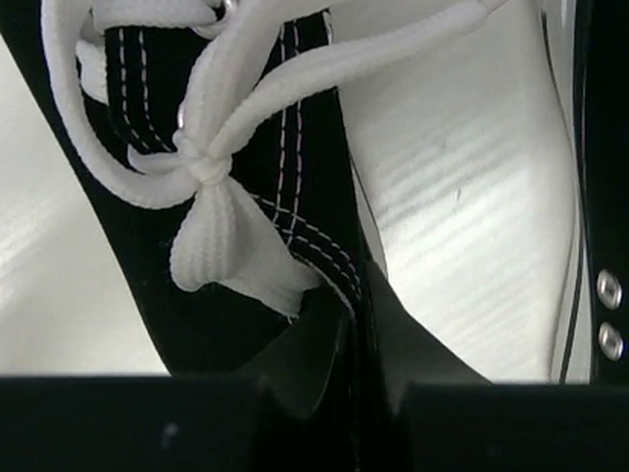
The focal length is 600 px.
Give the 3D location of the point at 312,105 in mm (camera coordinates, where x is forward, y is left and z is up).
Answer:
(124, 0, 27)

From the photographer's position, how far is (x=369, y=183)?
18.4 centimetres

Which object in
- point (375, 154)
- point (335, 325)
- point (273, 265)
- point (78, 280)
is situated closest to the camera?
point (335, 325)

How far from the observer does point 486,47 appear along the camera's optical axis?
0.535 ft

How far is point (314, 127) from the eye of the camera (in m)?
0.125

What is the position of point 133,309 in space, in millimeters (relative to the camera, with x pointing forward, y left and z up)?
(208, 60, -25)

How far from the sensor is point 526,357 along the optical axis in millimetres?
219

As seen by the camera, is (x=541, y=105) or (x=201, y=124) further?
(x=541, y=105)

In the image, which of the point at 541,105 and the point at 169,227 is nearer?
the point at 169,227

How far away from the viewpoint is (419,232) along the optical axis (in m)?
0.193

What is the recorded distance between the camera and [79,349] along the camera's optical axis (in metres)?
0.217

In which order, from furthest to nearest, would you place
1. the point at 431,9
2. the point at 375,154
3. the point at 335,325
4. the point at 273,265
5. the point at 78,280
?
the point at 78,280 > the point at 375,154 > the point at 431,9 > the point at 273,265 > the point at 335,325

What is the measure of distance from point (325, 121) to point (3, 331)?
0.149 metres

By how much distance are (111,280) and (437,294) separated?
10.9 cm

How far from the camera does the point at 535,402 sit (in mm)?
34

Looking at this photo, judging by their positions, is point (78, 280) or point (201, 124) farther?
point (78, 280)

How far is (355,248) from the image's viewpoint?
0.427 feet

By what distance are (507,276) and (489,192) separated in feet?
0.110

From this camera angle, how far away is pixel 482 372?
8.75 inches

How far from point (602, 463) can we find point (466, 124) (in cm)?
15.3

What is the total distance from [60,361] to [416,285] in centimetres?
12.7

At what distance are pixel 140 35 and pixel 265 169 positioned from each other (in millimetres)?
35

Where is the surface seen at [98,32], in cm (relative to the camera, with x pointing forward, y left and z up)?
(11.3, 4.0, 3.8)
